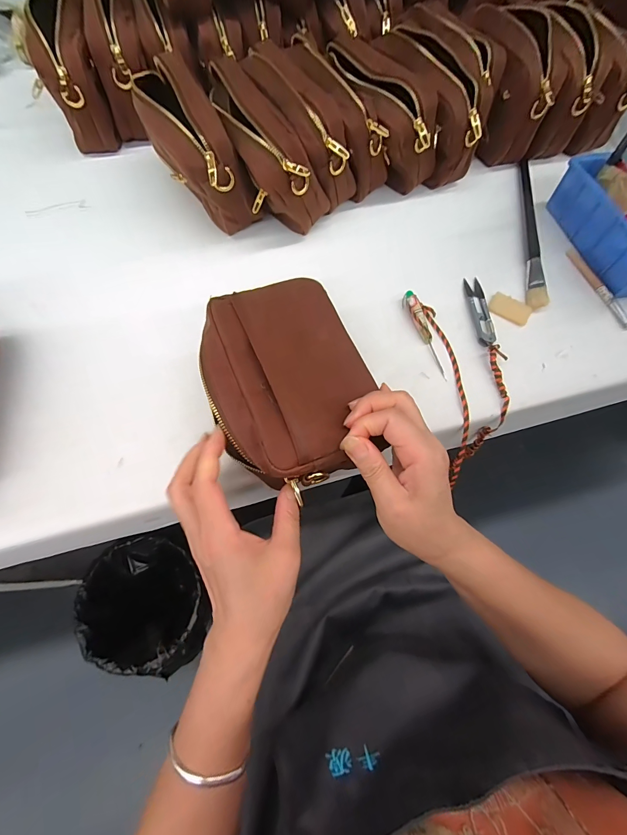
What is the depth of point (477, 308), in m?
0.400
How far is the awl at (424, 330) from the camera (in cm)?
38.9
